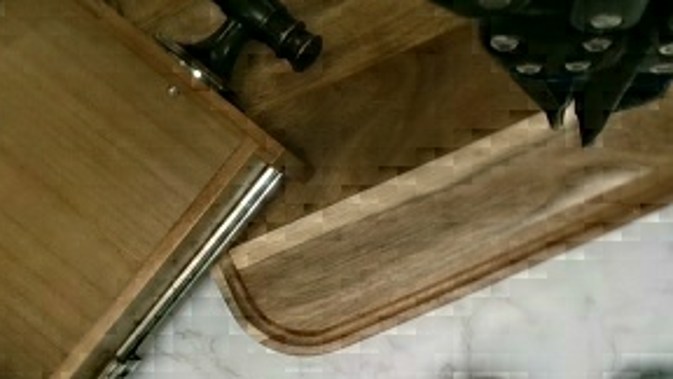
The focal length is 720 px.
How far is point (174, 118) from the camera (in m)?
0.461
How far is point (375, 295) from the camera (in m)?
0.481
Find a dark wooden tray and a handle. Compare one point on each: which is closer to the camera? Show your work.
Dark wooden tray: pixel (491, 225), depth ≈ 48.3 cm
Handle: pixel (255, 19), depth ≈ 40.8 cm
Compare the depths: 40.8 < 48.3
Closer: handle
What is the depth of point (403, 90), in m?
0.483
